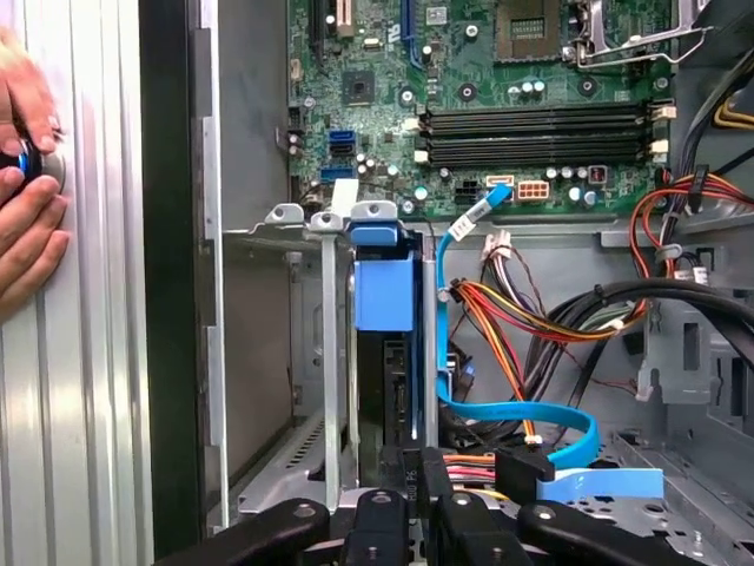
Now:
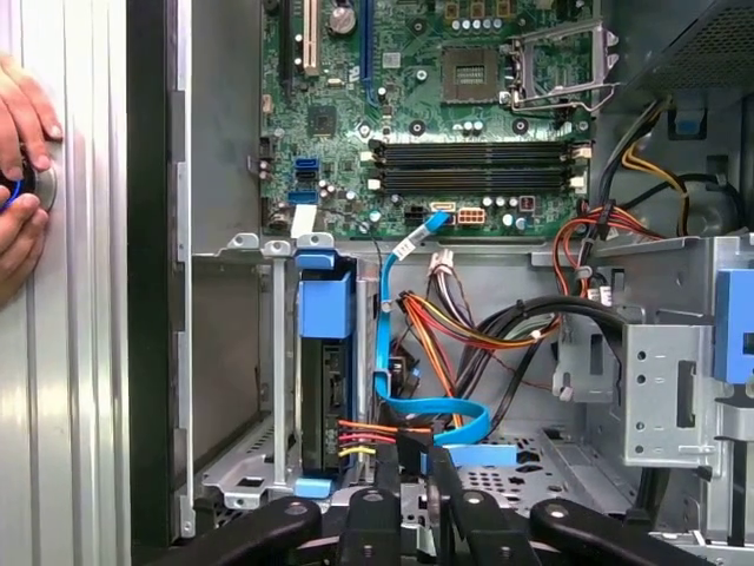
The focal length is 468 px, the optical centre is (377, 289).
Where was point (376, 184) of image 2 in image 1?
[423, 156]
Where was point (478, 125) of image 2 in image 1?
[539, 86]
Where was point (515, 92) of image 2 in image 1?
[581, 46]
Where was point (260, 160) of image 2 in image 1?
[290, 134]
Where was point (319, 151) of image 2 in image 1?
[356, 122]
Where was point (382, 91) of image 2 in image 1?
[427, 50]
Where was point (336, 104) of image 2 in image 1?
[374, 68]
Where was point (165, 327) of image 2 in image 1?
[192, 320]
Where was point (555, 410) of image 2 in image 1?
[628, 412]
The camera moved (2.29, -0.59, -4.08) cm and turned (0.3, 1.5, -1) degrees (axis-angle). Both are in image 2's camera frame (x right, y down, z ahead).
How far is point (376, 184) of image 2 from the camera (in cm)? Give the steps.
Same point in image 1: (423, 156)
Lens distortion: small
With the camera's turn undone = (423, 156) rotated by (-0.3, -1.5, 1) degrees = (413, 160)
Disparity in x = 413 - 376 = 37 px
Pixels from centre = 413 - 377 = 36 px
Depth = (focal length * move right - pixels from centre * move ahead) / disparity = (468 * 2.29 - 36 * (-4.08)) / 37 = (1071.72 - (-146.88)) / 37 = 1218.6 / 37 = 32.9 cm
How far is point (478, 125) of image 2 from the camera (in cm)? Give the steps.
Same point in image 1: (539, 86)
Lens distortion: small
With the camera's turn undone = (539, 86) rotated by (-0.3, -1.5, 1) degrees = (529, 93)
Disparity in x = 529 - 478 = 51 px
Pixels from centre = 529 - 377 = 152 px
Depth = (focal length * move right - pixels from centre * move ahead) / disparity = (468 * 2.29 - 152 * (-4.08)) / 51 = (1071.72 - (-620.16)) / 51 = 1691.88 / 51 = 33.2 cm
